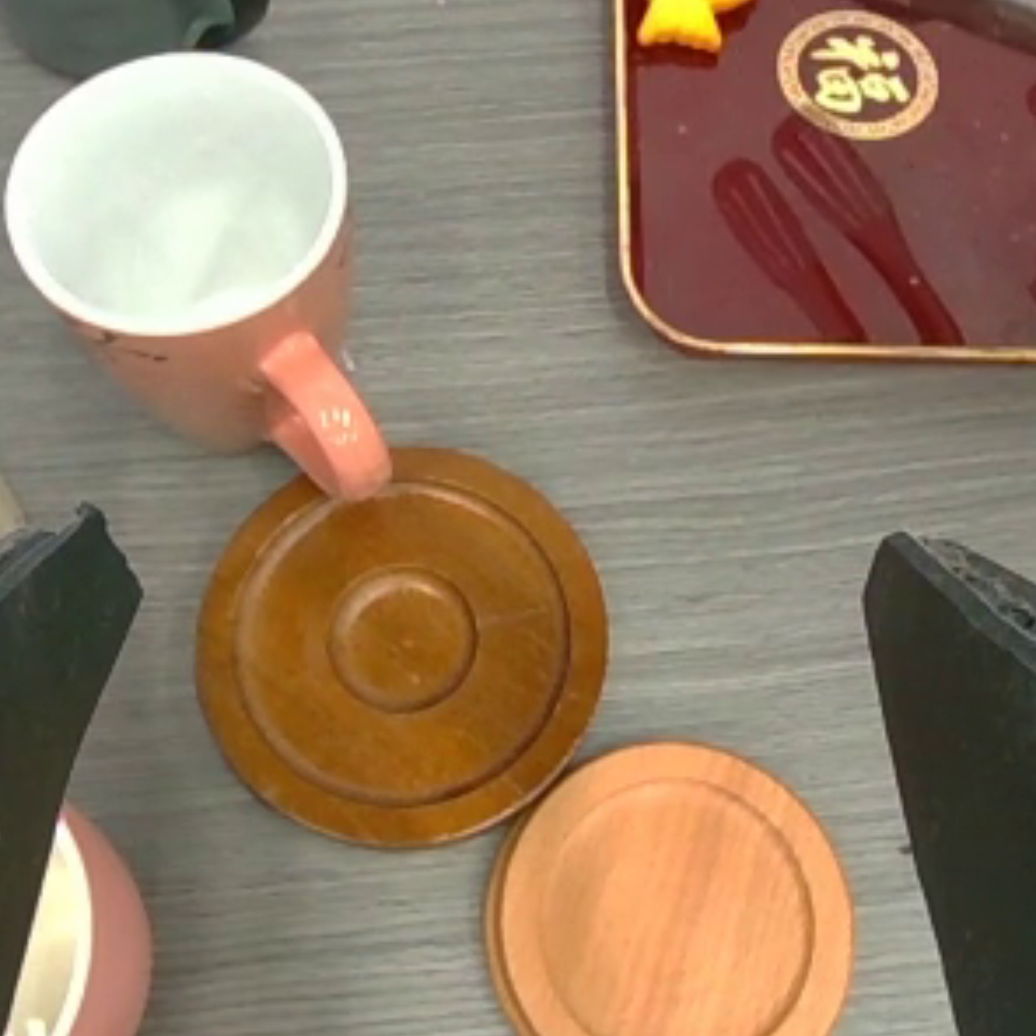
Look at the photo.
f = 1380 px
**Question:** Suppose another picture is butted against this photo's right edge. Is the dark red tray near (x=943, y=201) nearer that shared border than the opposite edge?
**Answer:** yes

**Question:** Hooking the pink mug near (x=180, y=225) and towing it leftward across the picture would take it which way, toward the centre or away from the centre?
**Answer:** away from the centre

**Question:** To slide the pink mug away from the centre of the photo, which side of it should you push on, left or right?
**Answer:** right

